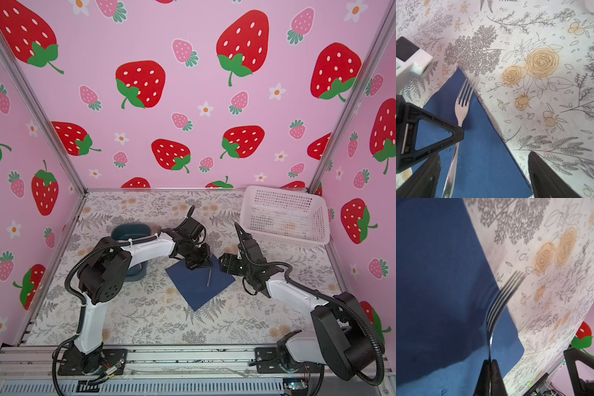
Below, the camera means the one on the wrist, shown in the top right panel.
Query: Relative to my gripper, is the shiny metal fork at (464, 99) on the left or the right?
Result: Left
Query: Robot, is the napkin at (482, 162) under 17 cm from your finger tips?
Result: Yes
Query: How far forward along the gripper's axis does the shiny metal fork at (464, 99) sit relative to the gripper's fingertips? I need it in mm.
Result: About 108 mm
